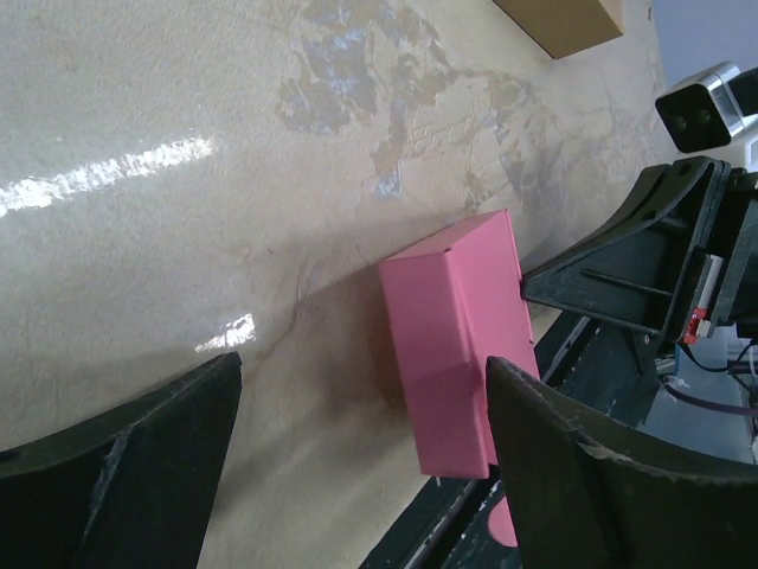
Query: Which direction must the brown box located at (566,26) be moved, horizontally, to be centred in the photograph? Answer in JSON.
Result: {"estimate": "left"}
Query: Does the gripper's pointing line miss the pink-red card paper box located at (458,313) by more than 1 centimetre? Answer in JSON.
Result: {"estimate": true}
Query: Against the pink-red card paper box located at (458,313), is the brown box located at (566,26) farther from or nearer to the camera? Reply farther or closer. Answer in JSON.
Result: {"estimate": "farther"}
Query: In screen terms, is the pink-red card paper box located at (458,313) up or down from the brown box located at (566,26)? Answer in JSON.
Result: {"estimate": "down"}
